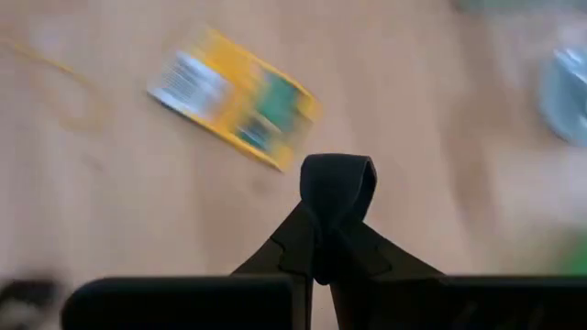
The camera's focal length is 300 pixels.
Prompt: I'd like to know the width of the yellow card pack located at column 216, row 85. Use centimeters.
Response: Maybe 7.0 cm.

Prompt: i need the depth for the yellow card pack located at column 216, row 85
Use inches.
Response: Depth: 9.2 in.

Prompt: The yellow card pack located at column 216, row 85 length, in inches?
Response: It measures roughly 4.7 in.

